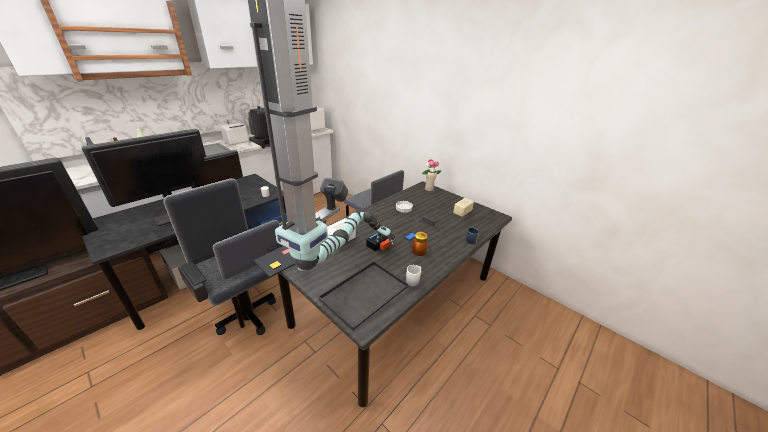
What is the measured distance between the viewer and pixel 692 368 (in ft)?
7.496

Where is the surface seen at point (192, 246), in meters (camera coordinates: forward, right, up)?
(2.161, -1.381, -0.220)

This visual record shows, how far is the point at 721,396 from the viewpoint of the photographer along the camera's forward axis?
214.2 centimetres

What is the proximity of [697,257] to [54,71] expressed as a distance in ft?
16.129

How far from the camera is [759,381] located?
2.043 m

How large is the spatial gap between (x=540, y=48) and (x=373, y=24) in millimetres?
1758

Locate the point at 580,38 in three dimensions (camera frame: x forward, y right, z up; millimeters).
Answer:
(2047, 1342, 1212)

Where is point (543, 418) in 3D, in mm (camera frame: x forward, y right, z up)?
(1963, 1044, -1326)

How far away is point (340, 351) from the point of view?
2305 mm

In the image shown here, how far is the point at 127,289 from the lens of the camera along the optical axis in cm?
236.6

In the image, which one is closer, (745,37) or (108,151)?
(745,37)

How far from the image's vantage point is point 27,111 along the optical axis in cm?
259.4

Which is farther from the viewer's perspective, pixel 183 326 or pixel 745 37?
pixel 183 326

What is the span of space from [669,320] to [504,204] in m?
1.482

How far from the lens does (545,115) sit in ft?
7.737

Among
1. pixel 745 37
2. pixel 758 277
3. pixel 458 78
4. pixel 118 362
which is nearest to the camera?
pixel 745 37

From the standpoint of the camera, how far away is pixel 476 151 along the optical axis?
286.8cm

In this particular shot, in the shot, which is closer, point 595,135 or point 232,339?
point 595,135

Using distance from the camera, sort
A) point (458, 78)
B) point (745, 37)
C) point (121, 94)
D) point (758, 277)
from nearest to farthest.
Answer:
point (745, 37) → point (758, 277) → point (458, 78) → point (121, 94)

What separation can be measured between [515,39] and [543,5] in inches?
10.13

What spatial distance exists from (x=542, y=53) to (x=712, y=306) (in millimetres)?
2140

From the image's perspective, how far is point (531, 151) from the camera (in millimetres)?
2526

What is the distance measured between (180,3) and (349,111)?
2.018 m
